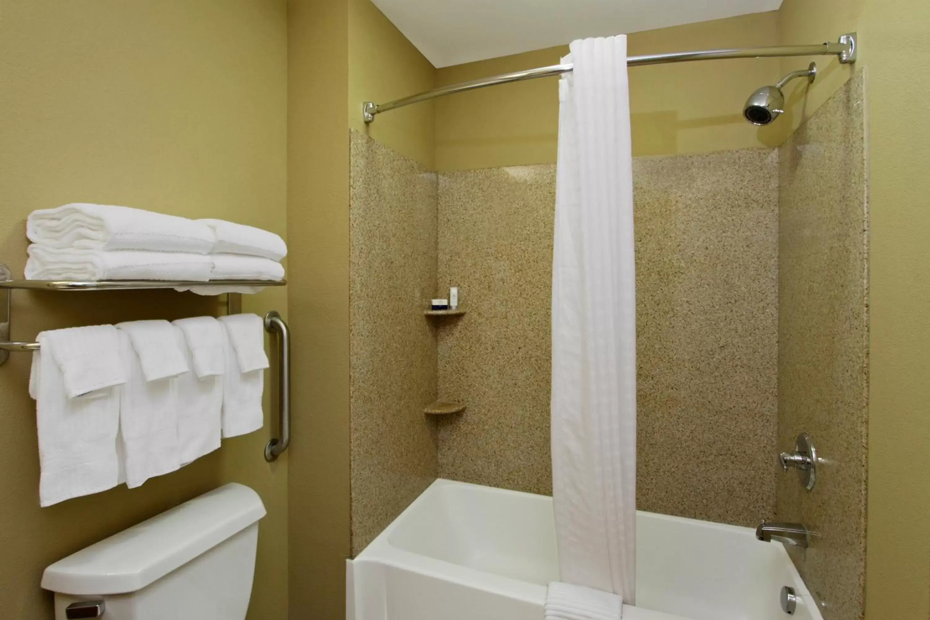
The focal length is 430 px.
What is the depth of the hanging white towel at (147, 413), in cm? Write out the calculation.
Edge pixels: (150, 320), (155, 476)
Physical span ≈ 34.7 cm
Span in the image = √((155 − 150)² + (476 − 320)²) = 156 px
Distance = focal length × physical span / span in the image = 430 × 34.7 / 156 = 95.6 cm
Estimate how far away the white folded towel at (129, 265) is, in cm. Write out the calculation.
Edge pixels: (26, 261), (211, 271)
Physical span ≈ 37.9 cm
Span in the image = √((211 − 26)² + (271 − 261)²) = 185 px
Distance = focal length × physical span / span in the image = 430 × 37.9 / 185 = 88.1 cm
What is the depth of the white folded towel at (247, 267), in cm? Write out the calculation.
Edge pixels: (211, 268), (284, 270)
Physical span ≈ 19.4 cm
Span in the image = √((284 − 211)² + (270 − 268)²) = 73 px
Distance = focal length × physical span / span in the image = 430 × 19.4 / 73 = 114.3 cm
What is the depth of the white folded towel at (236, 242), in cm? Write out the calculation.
Edge pixels: (196, 221), (286, 255)
Physical span ≈ 25.8 cm
Span in the image = √((286 − 196)² + (255 − 221)²) = 96 px
Distance = focal length × physical span / span in the image = 430 × 25.8 / 96 = 115.6 cm
